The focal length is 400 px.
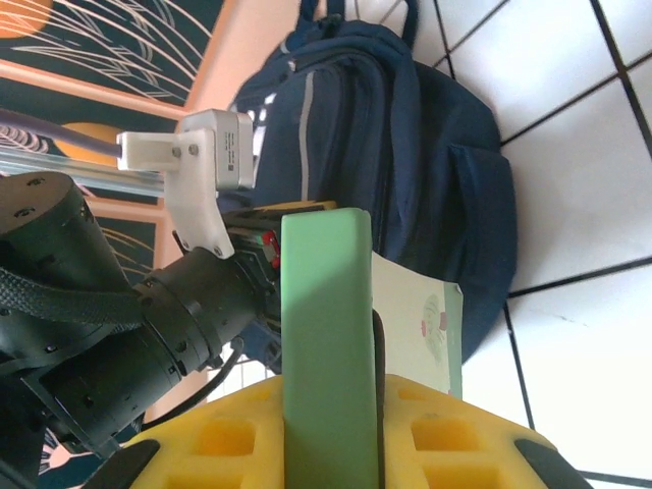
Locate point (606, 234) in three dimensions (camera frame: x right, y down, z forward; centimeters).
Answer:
(14.9, -0.7, 21.1)

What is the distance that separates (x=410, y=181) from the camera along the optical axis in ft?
0.824

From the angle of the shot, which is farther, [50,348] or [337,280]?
[50,348]

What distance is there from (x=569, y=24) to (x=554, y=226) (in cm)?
12.2

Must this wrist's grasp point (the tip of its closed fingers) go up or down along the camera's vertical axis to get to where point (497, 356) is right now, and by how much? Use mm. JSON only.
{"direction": "down", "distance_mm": 35}

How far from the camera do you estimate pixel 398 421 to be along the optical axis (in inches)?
2.71

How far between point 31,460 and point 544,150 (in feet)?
1.015

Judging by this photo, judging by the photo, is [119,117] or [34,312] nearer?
[34,312]

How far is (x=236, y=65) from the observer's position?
630mm

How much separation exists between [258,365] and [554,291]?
18.17 inches

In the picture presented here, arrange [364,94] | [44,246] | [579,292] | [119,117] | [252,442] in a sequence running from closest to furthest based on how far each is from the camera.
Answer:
[252,442]
[44,246]
[579,292]
[364,94]
[119,117]

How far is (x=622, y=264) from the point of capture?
0.204m

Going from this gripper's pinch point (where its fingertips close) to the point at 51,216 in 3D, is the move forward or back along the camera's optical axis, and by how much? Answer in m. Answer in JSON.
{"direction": "forward", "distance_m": 0.044}

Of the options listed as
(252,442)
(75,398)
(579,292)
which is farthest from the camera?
(579,292)

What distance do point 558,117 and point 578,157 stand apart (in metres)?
0.029

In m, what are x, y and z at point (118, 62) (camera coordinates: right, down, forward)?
(-0.317, -0.285, 0.611)

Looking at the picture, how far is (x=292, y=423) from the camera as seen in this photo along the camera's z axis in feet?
0.221

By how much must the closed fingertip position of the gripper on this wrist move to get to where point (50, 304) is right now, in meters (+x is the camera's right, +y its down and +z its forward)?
(-0.099, -0.015, 0.047)

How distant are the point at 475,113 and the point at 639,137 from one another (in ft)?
0.316

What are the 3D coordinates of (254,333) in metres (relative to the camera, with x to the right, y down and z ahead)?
(-0.085, 0.100, 0.477)

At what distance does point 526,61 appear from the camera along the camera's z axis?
0.262 metres

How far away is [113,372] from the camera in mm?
177

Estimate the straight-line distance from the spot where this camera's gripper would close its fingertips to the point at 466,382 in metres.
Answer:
0.216

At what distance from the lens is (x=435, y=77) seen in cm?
30.0

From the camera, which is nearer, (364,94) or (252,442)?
(252,442)

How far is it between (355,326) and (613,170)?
0.213m

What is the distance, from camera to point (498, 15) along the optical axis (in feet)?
0.932
